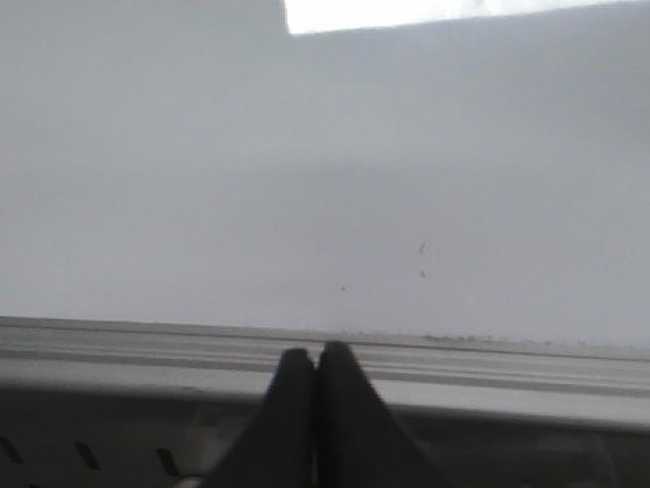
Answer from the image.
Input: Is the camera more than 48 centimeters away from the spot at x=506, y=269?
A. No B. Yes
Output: A
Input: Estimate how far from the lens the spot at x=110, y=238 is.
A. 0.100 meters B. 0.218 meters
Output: B
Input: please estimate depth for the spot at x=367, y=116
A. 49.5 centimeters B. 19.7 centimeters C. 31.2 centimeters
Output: B
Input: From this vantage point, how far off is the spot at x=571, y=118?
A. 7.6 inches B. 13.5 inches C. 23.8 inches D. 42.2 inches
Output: A
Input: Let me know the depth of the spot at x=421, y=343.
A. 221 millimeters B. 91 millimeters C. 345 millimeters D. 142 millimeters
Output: A
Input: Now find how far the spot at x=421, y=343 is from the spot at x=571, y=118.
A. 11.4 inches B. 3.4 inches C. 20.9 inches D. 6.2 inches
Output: B
